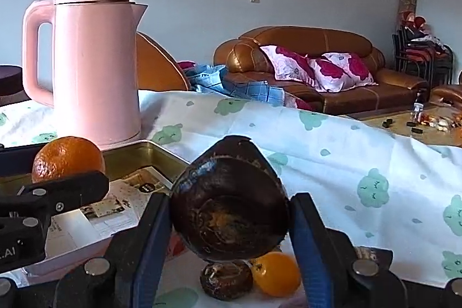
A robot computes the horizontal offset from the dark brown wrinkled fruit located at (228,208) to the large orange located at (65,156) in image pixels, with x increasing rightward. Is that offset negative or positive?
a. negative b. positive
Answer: a
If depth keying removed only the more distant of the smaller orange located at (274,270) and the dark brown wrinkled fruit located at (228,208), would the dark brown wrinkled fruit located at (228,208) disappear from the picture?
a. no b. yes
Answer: a
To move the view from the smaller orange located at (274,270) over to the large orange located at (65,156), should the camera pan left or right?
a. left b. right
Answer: a
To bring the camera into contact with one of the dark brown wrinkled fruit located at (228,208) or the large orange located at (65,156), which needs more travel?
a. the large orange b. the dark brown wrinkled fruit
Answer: a
